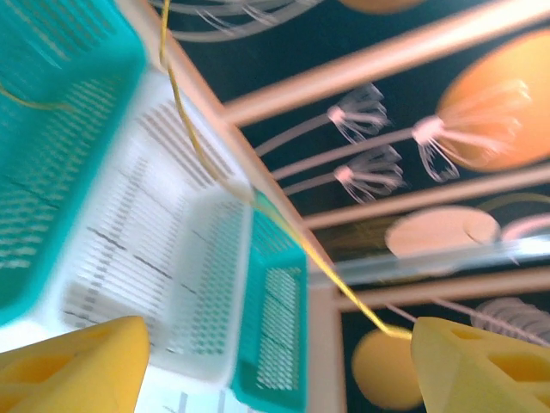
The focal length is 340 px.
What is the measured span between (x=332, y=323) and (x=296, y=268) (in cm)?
26.5

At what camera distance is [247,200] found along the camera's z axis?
585mm

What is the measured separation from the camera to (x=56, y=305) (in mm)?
252

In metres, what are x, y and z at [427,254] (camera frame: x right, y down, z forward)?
(0.407, 0.121, 0.894)

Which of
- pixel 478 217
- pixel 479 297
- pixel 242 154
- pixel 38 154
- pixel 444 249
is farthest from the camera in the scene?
pixel 444 249

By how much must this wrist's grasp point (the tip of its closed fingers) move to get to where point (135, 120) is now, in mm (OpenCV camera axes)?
(-154, -132, 280)

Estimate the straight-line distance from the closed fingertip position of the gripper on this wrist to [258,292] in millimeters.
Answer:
673

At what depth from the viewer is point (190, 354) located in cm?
45.1

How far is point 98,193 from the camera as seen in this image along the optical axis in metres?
0.308

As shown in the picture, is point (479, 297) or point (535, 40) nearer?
point (535, 40)

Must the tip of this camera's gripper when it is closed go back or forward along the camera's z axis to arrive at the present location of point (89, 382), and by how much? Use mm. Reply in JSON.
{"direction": "back", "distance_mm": 28}

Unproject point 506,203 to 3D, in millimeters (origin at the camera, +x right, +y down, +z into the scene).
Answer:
(494, -10, 713)

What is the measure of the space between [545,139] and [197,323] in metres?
0.640

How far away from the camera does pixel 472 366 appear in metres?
0.067

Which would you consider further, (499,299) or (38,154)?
(499,299)

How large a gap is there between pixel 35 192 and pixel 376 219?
2.197 feet

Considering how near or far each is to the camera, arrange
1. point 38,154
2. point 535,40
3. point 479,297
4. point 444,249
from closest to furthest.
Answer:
point 38,154, point 535,40, point 479,297, point 444,249

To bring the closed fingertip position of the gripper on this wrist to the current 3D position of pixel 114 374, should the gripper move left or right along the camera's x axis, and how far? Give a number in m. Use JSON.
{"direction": "left", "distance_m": 0.037}

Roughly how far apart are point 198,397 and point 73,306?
26.0cm

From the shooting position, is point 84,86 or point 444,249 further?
point 444,249

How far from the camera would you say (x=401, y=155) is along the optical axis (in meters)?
0.621

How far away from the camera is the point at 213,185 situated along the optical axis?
0.593 metres

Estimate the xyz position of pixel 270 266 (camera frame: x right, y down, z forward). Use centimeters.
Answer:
(-0.7, 13.5, 79.7)

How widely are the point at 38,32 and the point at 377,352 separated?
2.956ft

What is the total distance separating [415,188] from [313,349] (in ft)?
1.688

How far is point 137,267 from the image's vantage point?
0.459 metres

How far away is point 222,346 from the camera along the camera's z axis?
17.66 inches
